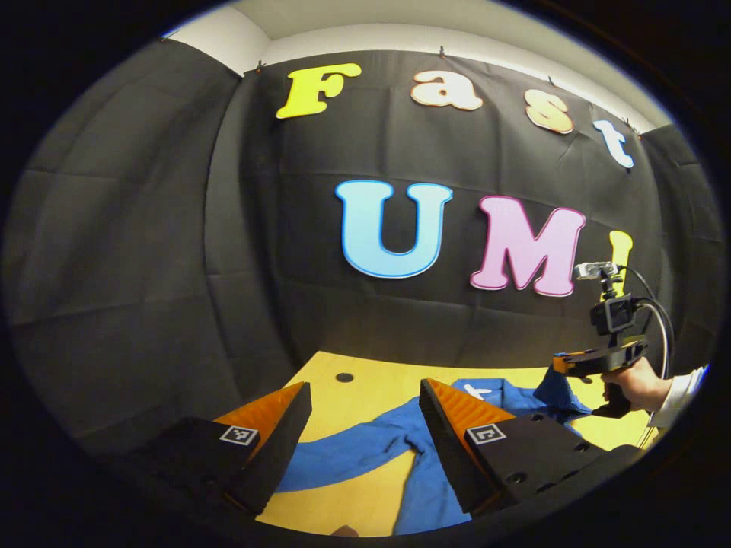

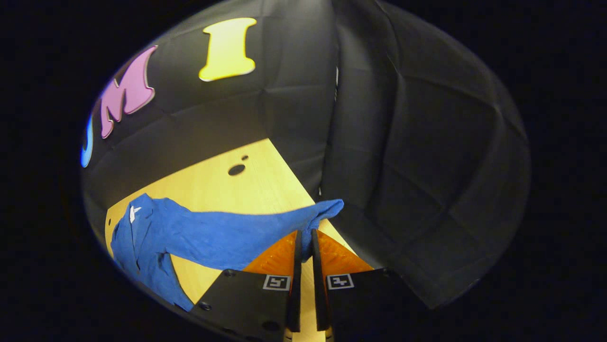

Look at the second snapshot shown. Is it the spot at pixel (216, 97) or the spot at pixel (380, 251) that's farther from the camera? spot at pixel (380, 251)
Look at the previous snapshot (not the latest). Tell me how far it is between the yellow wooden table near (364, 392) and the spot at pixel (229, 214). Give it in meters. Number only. 0.761
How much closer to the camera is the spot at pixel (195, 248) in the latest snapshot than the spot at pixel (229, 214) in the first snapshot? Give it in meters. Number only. 0.515
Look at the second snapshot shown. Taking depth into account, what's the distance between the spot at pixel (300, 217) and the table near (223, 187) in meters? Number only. 0.248
